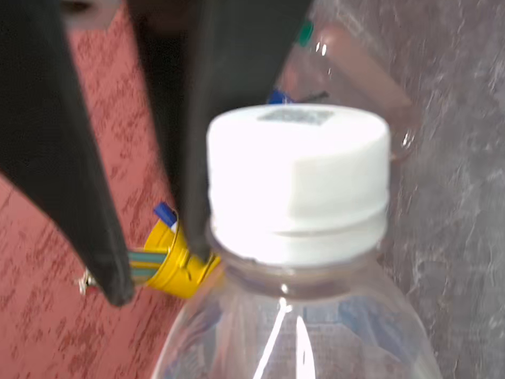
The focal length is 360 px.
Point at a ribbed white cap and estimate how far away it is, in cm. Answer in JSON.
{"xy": [297, 162], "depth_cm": 5.2}
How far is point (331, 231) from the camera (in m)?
0.055
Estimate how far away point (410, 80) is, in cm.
40.7
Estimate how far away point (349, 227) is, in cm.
5.7
